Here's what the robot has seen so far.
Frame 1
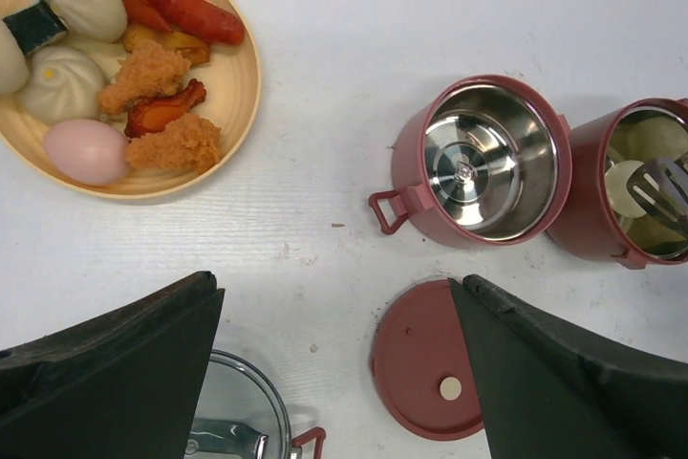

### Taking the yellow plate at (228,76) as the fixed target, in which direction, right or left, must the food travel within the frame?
right

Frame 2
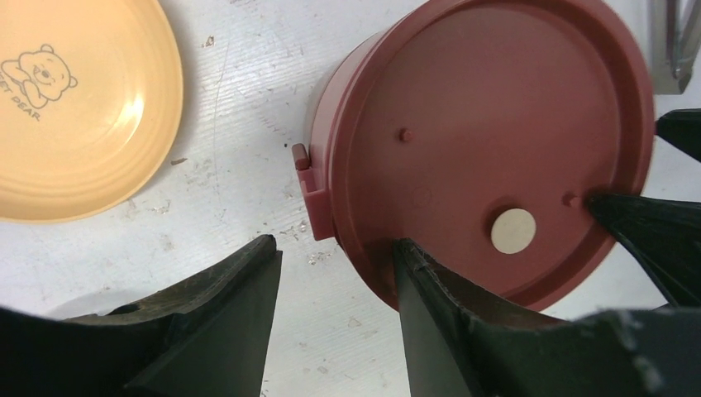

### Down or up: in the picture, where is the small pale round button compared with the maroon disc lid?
down

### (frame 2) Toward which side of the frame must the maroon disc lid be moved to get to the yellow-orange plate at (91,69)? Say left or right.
left

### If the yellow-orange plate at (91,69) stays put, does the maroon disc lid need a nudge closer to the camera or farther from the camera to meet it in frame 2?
farther

